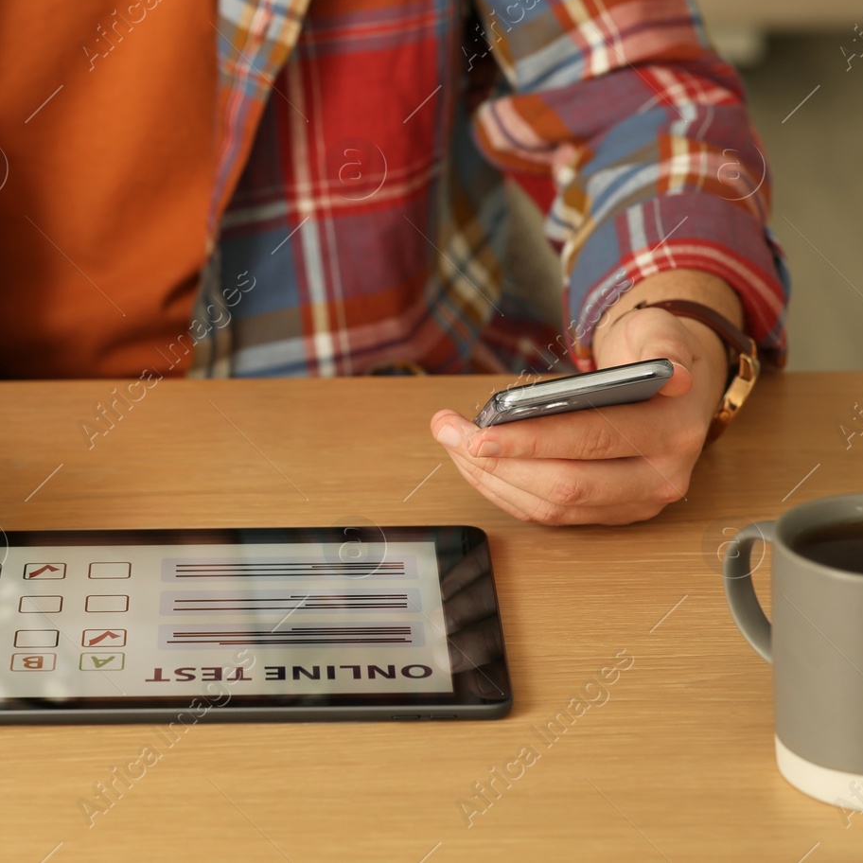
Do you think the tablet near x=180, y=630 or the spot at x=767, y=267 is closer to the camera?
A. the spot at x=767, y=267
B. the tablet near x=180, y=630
B.
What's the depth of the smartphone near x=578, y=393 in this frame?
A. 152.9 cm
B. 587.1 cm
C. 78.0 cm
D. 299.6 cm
C.
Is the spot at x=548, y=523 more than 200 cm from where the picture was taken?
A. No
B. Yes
A.
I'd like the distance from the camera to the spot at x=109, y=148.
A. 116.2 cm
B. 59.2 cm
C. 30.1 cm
A.
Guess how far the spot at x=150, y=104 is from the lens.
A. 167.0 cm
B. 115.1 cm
B.
